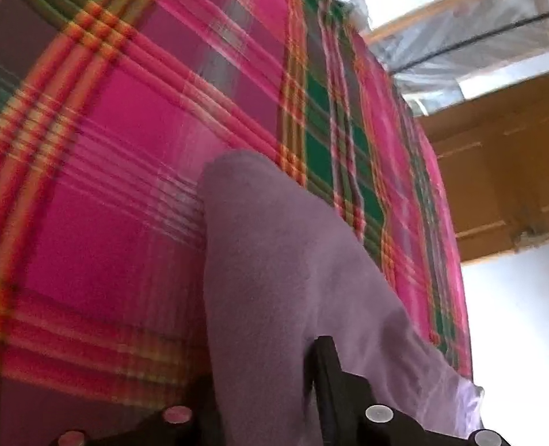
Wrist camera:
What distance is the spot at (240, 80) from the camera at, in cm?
approx. 22.0 cm

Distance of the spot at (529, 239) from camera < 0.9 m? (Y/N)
N

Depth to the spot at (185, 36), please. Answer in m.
approx. 0.190 m

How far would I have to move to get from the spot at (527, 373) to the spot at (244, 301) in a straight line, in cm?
approx. 172.3 cm

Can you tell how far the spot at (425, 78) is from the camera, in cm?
approx. 183.6 cm

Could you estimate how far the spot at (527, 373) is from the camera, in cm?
approx. 121.0 cm

